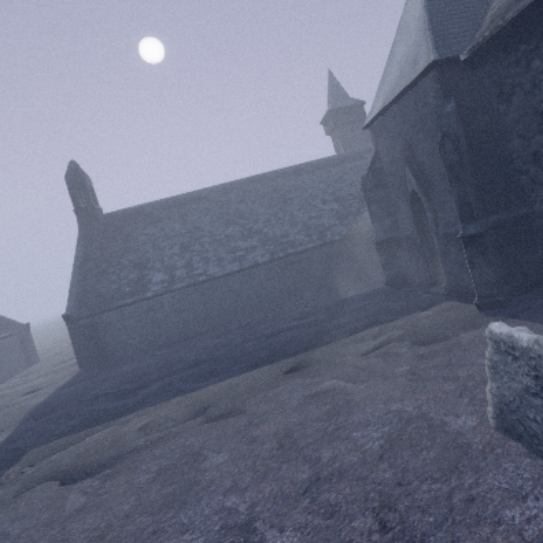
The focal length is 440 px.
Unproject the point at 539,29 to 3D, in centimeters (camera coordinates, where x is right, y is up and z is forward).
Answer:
(598, 542, 878)

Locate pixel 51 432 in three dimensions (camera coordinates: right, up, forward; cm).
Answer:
(-673, -498, 1519)

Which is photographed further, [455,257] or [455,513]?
[455,257]

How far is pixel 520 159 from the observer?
10.7m

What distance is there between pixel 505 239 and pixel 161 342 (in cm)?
2017

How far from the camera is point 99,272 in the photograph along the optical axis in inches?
1126

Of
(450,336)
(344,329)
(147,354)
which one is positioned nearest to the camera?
(450,336)

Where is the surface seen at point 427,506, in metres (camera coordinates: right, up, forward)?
(1.95, -2.90, 5.38)

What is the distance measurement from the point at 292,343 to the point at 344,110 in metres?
34.9

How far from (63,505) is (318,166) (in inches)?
1103

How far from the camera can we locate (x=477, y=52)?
1136 cm

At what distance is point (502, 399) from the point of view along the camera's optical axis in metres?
5.94

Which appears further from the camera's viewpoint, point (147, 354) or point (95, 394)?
point (147, 354)

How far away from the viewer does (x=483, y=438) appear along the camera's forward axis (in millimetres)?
6305

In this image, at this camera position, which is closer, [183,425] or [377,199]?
[183,425]

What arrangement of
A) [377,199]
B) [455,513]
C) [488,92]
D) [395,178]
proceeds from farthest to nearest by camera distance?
[377,199] > [395,178] > [488,92] > [455,513]

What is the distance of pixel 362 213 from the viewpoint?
1119 inches

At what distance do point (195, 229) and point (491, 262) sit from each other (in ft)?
70.2

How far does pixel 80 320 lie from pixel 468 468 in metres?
24.4

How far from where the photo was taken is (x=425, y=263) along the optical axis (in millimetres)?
16911

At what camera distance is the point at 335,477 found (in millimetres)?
6765

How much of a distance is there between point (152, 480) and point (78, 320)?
1925 cm

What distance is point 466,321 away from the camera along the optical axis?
39.2 feet
